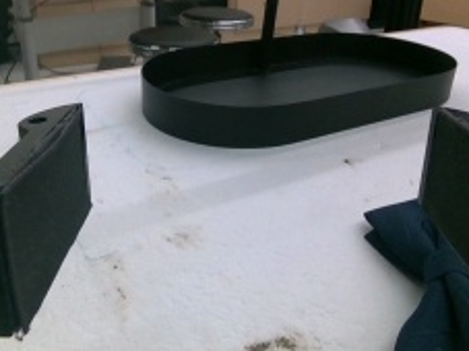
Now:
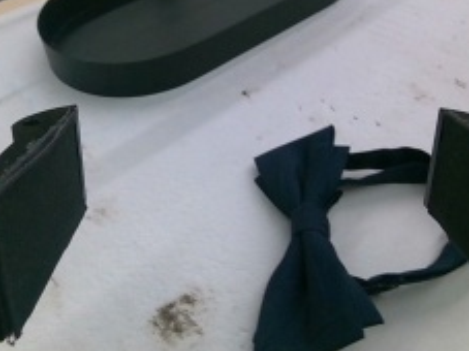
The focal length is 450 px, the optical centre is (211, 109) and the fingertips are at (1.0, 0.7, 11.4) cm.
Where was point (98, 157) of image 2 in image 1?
[183, 190]
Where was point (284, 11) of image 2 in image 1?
[384, 101]
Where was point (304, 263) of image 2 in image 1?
[452, 309]
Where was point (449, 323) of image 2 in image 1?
out of view
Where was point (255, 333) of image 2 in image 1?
out of view
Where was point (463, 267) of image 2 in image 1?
out of view
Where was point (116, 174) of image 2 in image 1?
[203, 206]
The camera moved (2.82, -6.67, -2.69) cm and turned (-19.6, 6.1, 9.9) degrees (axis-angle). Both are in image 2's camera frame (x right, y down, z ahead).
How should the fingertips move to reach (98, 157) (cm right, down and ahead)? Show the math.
Match in image 1: (183, 190)
Lens distortion: small
Without the rotation = (183, 190) rotated by (19.6, -6.1, -9.9) degrees = (135, 43)
Shift in y = 43 - 157 = -114 px
Pixels from centre = 43 - 109 = -66 px
Depth = (focal length * move down - pixels from centre * move ahead) / shift = (450 * (-6.67) - (-66) * (-2.69)) / (-114) = (-3001.5 - 177.54) / (-114) = -3179.04 / (-114) = 27.9 cm
Right of the camera = (x - centre x) * depth / focal length = (98 - 211) * 27.9 / 450 = -7.0 cm
Down from the camera = (y - centre y) * depth / focal length = (157 - 109) * 27.9 / 450 = 3.0 cm
From the fingertips = (right, down, depth) - fingertips = (-7.0, 3.0, 27.9) - (1.0, 0.7, 11.4) = (-8.0, 2.3, 16.5) cm
If I closed now, would that point be between the fingertips? no
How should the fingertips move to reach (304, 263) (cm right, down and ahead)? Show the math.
Match in image 1: (452, 309)
Lens distortion: small
Without the rotation = (452, 309) rotated by (19.6, -6.1, -9.9) degrees = (394, 104)
Shift in y = 104 - 263 = -159 px
Pixels from centre = 104 - 109 = -5 px
Depth = (focal length * move down - pixels from centre * move ahead) / shift = (450 * (-6.67) - (-5) * (-2.69)) / (-159) = (-3001.5 - 13.45) / (-159) = -3014.95 / (-159) = 19.0 cm
Right of the camera = (x - centre x) * depth / focal length = (304 - 211) * 19.0 / 450 = 3.9 cm
Down from the camera = (y - centre y) * depth / focal length = (263 - 109) * 19.0 / 450 = 6.5 cm
From the fingertips = (right, down, depth) - fingertips = (3.9, 6.5, 19.0) - (1.0, 0.7, 11.4) = (2.9, 5.8, 7.6) cm
If I closed now, would that point be between the fingertips? no
